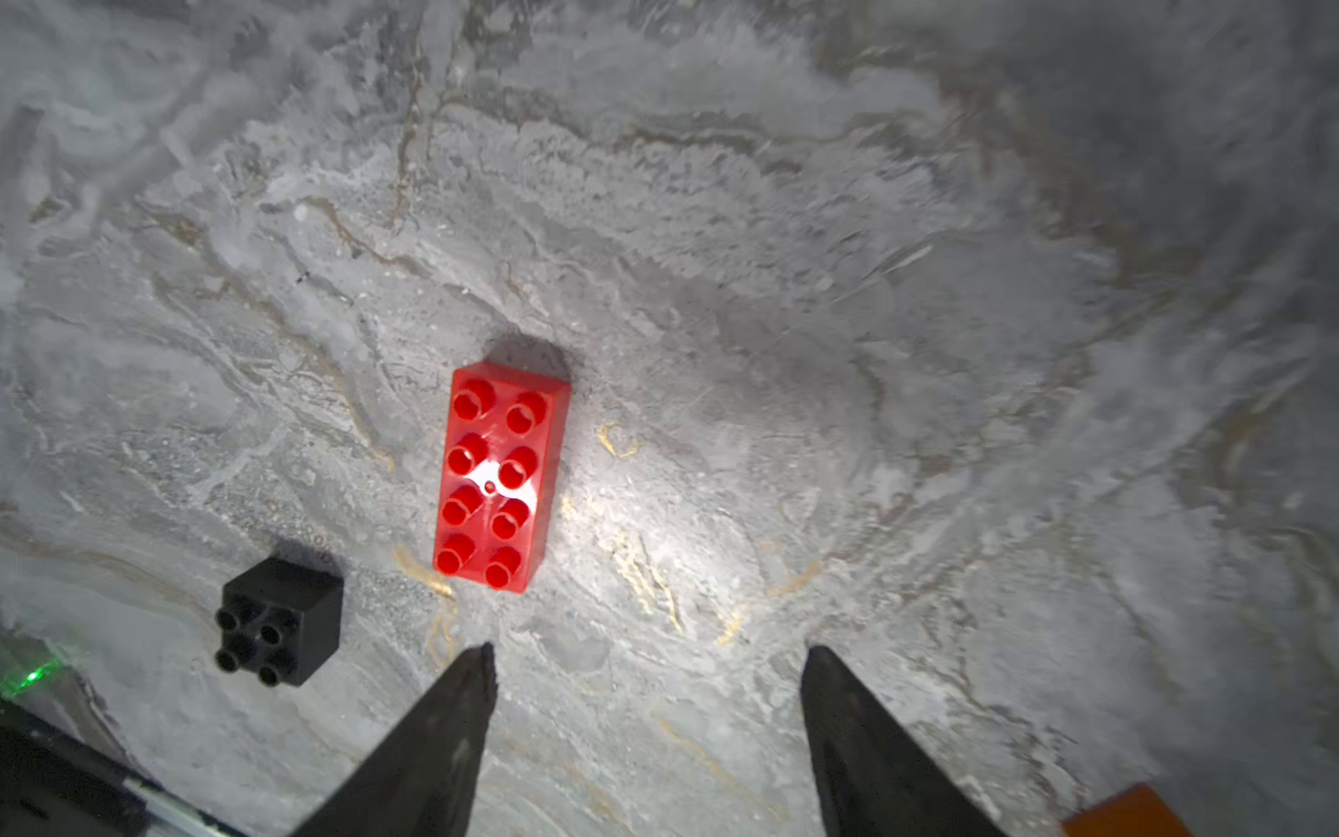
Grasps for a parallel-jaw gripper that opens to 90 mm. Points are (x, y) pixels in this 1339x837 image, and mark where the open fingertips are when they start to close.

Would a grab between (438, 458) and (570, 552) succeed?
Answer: Yes

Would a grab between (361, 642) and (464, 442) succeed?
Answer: No

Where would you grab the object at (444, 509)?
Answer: [[431, 451], [587, 488]]

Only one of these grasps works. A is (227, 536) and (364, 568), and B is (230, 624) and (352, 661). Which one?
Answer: B

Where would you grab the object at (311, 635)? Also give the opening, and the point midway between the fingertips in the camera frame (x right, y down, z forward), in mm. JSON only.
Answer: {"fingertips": [[289, 689], [299, 536]], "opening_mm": 61, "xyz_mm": [-131, 71, 173]}

